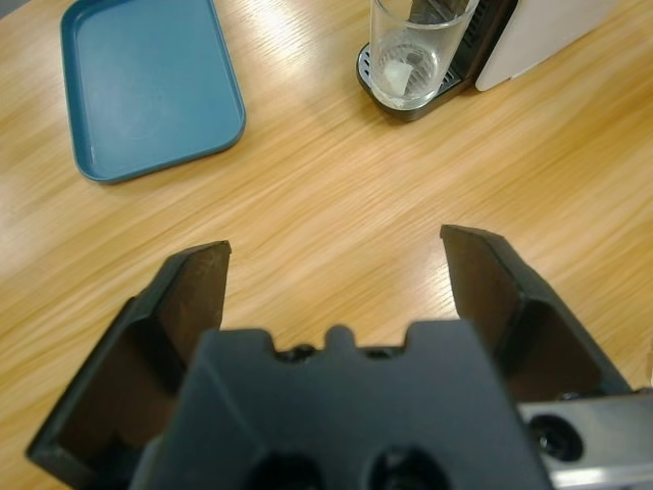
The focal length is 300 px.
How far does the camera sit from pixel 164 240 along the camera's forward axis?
282 mm

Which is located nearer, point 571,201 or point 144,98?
point 571,201

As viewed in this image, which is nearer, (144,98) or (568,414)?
(568,414)

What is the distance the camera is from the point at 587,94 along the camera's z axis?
297 mm

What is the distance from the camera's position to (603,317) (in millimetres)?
258

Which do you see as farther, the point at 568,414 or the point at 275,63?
the point at 275,63

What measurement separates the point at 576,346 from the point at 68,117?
42.8 cm

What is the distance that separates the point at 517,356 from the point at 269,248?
0.744 feet

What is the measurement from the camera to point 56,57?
0.324m

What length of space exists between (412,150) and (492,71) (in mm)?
93

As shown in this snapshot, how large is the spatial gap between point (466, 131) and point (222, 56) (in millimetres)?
260

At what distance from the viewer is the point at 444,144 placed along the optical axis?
292 millimetres

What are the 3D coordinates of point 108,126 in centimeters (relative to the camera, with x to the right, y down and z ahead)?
(-22.8, -14.1, 30.4)

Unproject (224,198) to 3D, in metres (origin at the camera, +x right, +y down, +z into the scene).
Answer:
(-0.103, -0.063, 0.288)

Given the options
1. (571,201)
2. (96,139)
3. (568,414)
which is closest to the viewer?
(568,414)

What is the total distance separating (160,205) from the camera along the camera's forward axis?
0.289 metres

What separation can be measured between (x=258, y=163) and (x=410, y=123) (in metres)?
0.154

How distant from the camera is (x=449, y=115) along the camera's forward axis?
29.7 centimetres

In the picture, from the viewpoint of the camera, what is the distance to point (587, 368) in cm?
6.4

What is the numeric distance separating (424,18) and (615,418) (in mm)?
312

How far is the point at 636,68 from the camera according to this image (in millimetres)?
301

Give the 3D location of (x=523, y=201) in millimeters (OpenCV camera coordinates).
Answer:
(176, -58, 279)

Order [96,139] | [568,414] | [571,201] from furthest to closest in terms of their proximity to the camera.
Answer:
[96,139]
[571,201]
[568,414]
